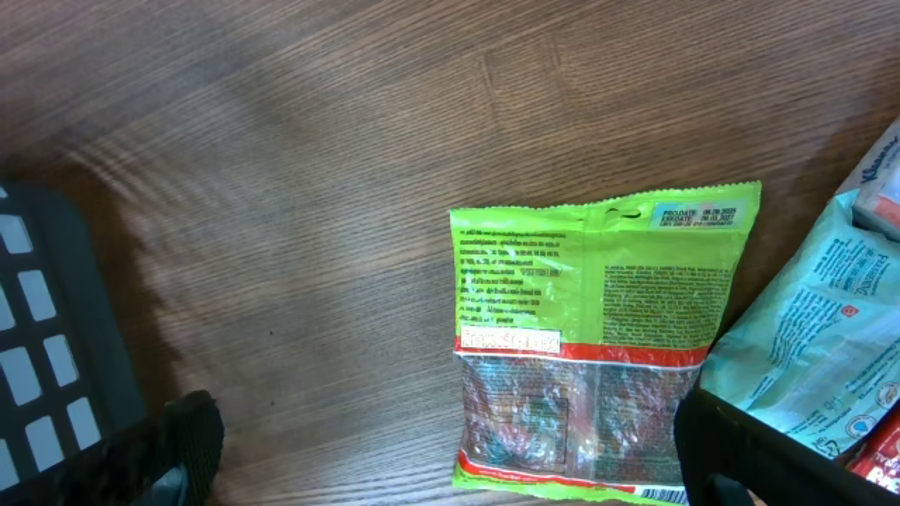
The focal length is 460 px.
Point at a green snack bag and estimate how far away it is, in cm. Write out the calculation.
Pixel: (595, 280)
Opposite edges: (456, 345), (710, 342)
Span in the image = √((710 - 456)² + (345 - 342)²) = 254 px
Actual span ≈ 12.3 cm
Distance from the camera = focal length × actual span / span in the image = 460 × 12.3 / 254 = 22.3 cm
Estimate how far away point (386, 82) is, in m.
0.247
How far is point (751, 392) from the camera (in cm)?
21.9
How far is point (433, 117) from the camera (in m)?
0.247
